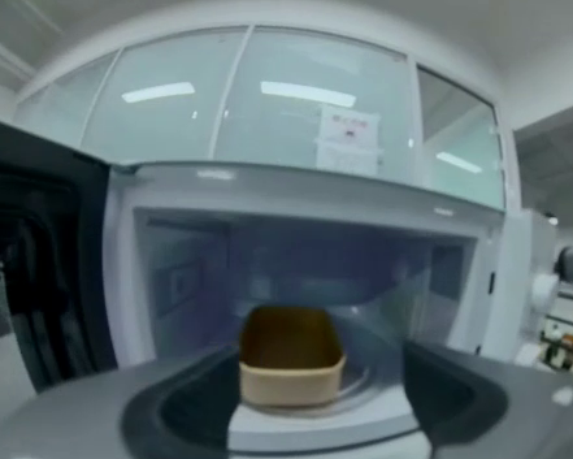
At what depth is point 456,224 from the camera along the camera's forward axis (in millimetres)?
123

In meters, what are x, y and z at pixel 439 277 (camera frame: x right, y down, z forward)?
(0.165, 0.050, 0.167)

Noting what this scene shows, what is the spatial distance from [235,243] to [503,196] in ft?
6.059

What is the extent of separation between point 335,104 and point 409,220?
111.2 centimetres

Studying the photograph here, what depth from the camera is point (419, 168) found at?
36.79 inches

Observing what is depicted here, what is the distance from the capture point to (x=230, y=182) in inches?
4.92

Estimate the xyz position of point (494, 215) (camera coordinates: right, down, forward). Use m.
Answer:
(0.192, -0.020, 0.122)

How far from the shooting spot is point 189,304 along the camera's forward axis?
267 mm

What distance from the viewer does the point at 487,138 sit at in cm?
106.8

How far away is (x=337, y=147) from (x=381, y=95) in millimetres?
489

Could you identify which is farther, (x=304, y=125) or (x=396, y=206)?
(x=304, y=125)

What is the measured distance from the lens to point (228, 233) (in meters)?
0.378

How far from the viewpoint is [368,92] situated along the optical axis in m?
0.984

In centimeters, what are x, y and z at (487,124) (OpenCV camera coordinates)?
(166.0, -99.0, 105.4)

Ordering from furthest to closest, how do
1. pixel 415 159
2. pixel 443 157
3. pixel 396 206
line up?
pixel 443 157, pixel 415 159, pixel 396 206

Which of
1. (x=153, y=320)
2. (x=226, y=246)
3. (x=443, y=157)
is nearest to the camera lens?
(x=153, y=320)

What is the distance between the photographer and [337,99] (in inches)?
38.69

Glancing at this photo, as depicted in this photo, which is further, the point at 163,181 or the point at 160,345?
the point at 160,345

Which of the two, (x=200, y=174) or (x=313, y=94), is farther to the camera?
(x=313, y=94)

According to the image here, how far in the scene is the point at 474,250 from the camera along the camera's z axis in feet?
0.415

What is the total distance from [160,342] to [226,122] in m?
1.086

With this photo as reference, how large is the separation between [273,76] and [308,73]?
0.201 m

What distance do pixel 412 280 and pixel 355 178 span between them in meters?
0.182
